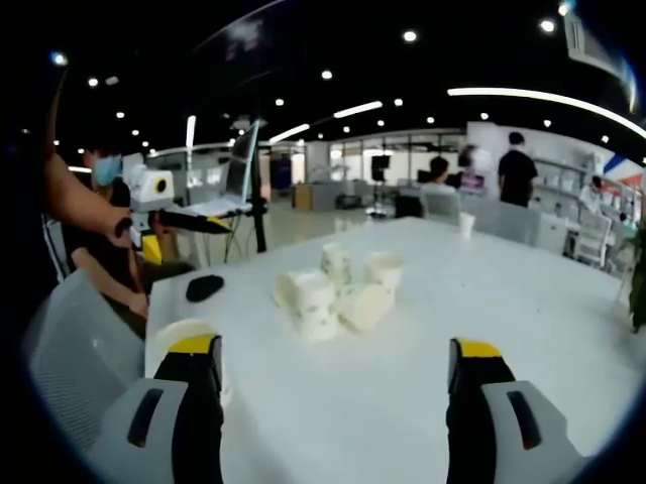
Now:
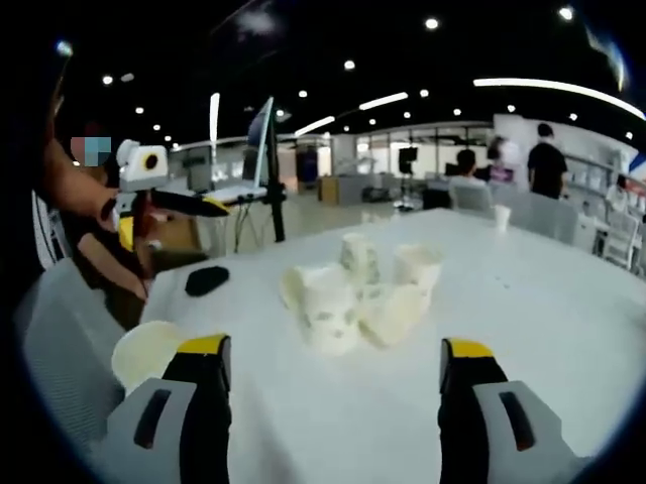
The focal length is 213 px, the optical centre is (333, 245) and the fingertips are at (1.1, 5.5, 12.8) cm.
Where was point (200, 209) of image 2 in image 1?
[203, 227]
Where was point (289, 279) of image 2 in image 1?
[281, 283]
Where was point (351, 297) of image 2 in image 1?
[333, 294]
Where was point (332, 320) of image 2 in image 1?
[319, 312]
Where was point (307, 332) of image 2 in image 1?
[298, 323]
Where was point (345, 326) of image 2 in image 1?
[328, 316]
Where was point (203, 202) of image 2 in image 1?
[207, 221]
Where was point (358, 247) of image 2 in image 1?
[335, 256]
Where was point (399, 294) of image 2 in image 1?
[367, 292]
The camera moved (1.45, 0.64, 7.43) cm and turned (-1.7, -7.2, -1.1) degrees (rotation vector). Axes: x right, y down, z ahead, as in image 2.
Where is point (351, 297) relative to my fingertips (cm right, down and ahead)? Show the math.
In image 1: (333, 294)
Lens distortion: small
With the camera's turn undone = (333, 294) rotated by (1.7, 7.2, 1.1) degrees = (359, 288)
Parallax in y = 288 - 297 = -9 px, too small to triangulate
Estimated depth: about 20.8 cm
Right of the camera: about 1.9 cm
Down from the camera: about 5.3 cm
Offset = (right, down, depth) - fingertips = (1.9, 5.3, 20.8) - (1.1, 5.5, 12.8) = (0.8, -0.2, 8.0) cm
Between the fingers? no
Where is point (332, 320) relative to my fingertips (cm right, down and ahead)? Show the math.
In image 1: (319, 312)
Lens distortion: small
With the camera's turn undone = (319, 312) rotated by (1.7, 7.2, 1.1) degrees = (345, 305)
Parallax in y = 305 - 320 = -15 px
Pixels from centre = 305 - 245 = 60 px
Depth = (focal length * move down - pixels from centre * move ahead) / parallax = (213 * 0.64 - 60 * 7.43) / (-15) = (136.32 - 445.8) / (-15) = -309.48 / (-15) = 20.6 cm
Right of the camera: about 0.0 cm
Down from the camera: about 7.7 cm
Offset = (right, down, depth) - fingertips = (0.0, 7.7, 20.6) - (1.1, 5.5, 12.8) = (-1.1, 2.2, 7.8) cm
Between the fingers? no
